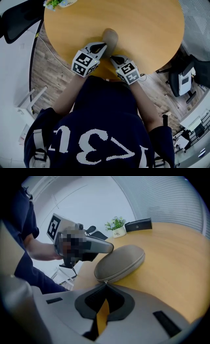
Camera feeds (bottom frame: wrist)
Compared with the spot at pixel [144, 286], is the potted plant seen at [116, 228] closer to the camera? Reply YES or NO.
Answer: NO
What is the depth value of the spot at pixel [106, 250]? Tell me briefly.
Answer: Roughly 11.7 centimetres from the viewpoint.
Which is at less depth: the spot at pixel [84, 251] or the spot at pixel [132, 217]? Tell me briefly.
Answer: The spot at pixel [84, 251] is nearer the lens.
Based on this photo, what's the distance between the spot at pixel [138, 267] and the potted plant seen at [116, 228]? Tell me briefly.
Answer: About 38.4 centimetres.
How far are the spot at pixel [132, 217] and the spot at pixel [84, 251] from each other? Tell me briefly.
Answer: approx 132.5 centimetres
